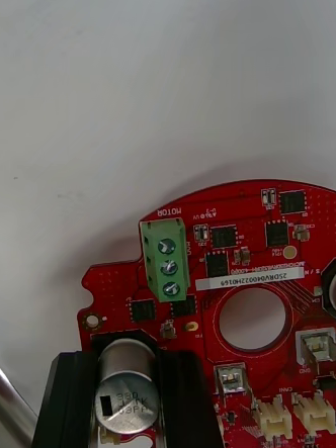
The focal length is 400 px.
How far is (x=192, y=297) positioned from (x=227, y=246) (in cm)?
1.7

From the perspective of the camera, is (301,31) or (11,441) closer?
(301,31)

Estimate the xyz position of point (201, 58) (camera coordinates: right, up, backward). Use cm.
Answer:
(0.9, 4.5, -10.6)

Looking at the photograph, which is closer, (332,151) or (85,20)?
(85,20)

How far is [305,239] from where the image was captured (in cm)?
11.4

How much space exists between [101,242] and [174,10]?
0.068m

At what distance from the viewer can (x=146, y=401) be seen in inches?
3.92

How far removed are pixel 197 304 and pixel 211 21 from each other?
78mm

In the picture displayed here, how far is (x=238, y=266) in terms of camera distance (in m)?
0.114

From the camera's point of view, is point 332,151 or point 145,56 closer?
point 145,56

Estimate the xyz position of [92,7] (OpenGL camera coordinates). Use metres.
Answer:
(-0.019, 0.055, -0.094)

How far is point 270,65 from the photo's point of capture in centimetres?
11.1

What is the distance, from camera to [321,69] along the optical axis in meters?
0.114

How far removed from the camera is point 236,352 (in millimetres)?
120

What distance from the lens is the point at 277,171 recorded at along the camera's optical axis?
12.3 centimetres

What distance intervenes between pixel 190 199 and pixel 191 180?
12 mm

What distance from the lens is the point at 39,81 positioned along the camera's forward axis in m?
0.098

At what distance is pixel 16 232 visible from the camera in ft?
0.368

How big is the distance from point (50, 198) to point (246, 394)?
0.079 metres

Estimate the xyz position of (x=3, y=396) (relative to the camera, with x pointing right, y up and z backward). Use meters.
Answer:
(-0.052, -0.055, -0.129)

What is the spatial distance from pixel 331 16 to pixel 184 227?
7.2cm
